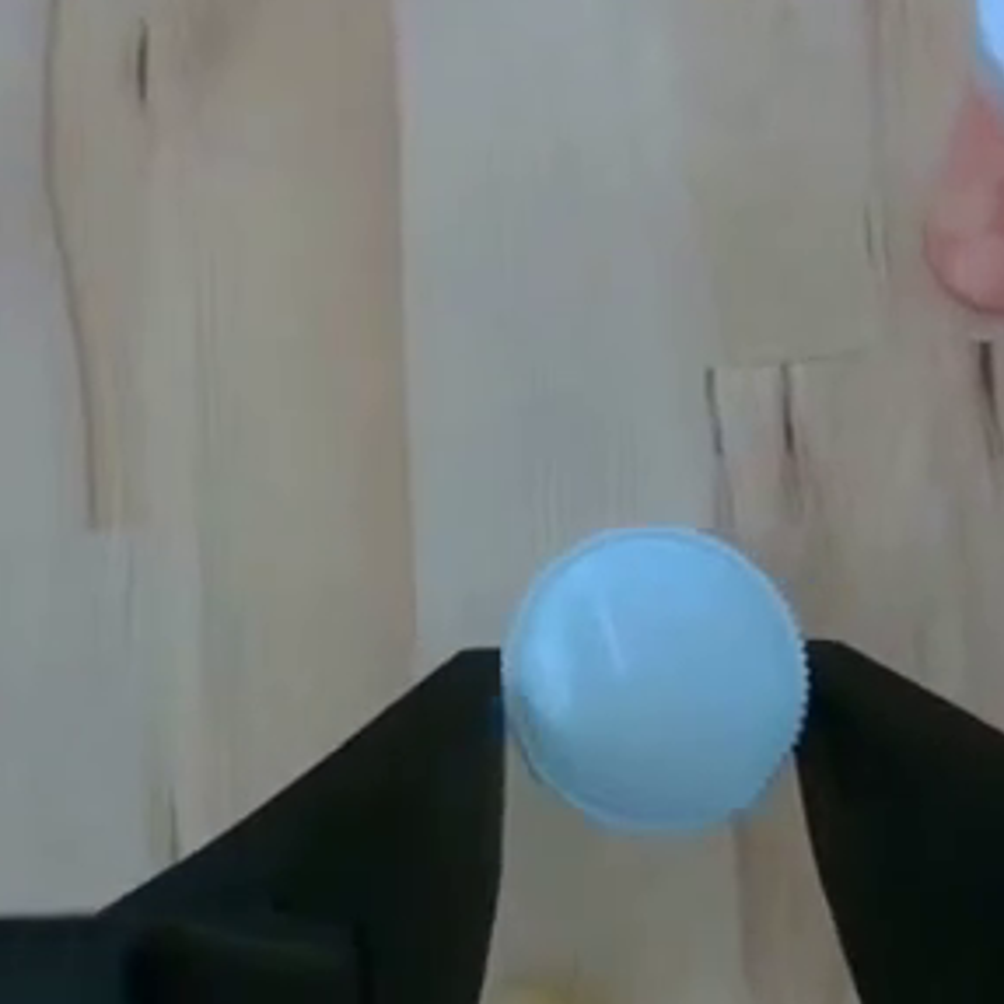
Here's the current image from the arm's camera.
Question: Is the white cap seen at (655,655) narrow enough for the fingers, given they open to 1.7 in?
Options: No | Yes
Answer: Yes

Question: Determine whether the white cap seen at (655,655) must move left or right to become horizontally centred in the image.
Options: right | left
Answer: left

